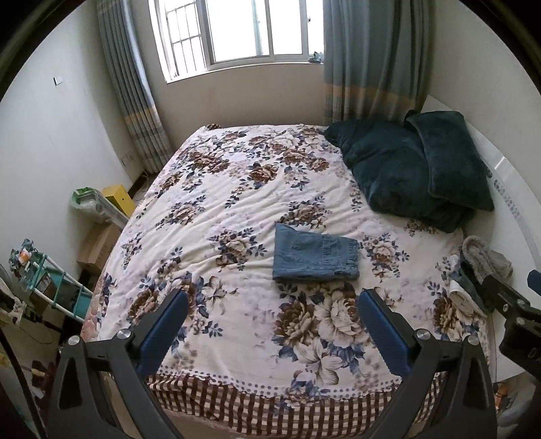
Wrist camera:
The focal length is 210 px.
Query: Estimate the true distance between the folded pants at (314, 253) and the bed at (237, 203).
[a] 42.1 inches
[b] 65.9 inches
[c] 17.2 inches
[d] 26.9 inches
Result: [c]
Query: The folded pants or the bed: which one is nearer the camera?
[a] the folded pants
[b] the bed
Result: [a]
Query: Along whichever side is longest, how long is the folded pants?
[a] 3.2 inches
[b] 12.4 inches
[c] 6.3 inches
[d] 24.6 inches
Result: [b]
